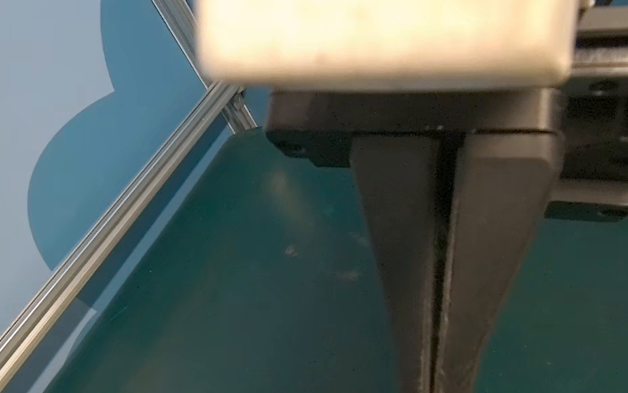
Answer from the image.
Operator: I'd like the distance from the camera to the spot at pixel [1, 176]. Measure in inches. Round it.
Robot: 22 in
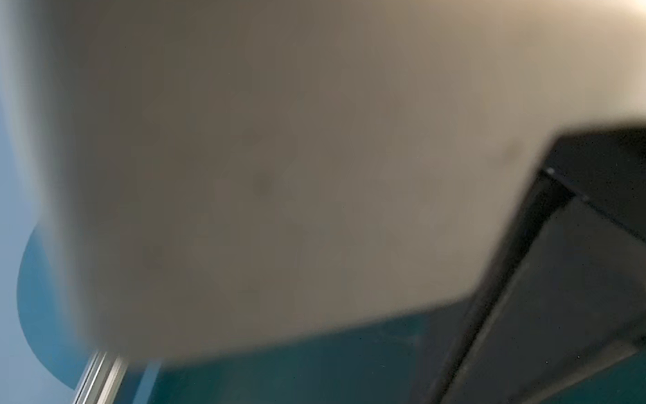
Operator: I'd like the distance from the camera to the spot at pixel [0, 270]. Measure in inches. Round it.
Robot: 21 in
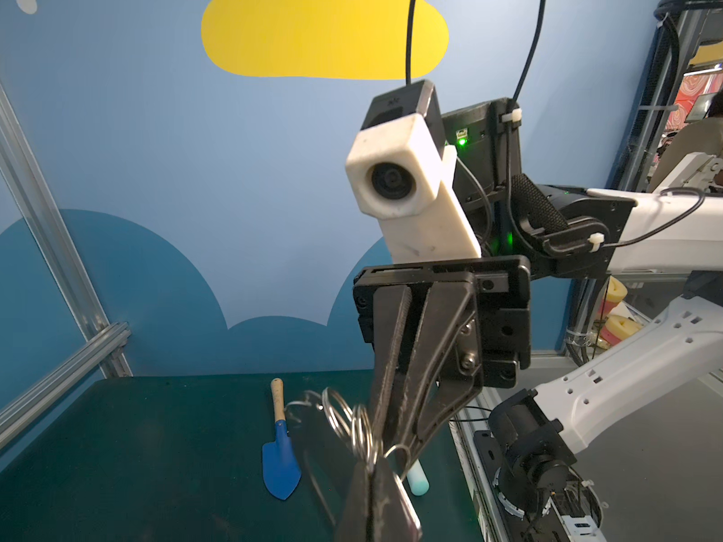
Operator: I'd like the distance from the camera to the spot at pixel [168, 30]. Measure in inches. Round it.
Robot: 19 in
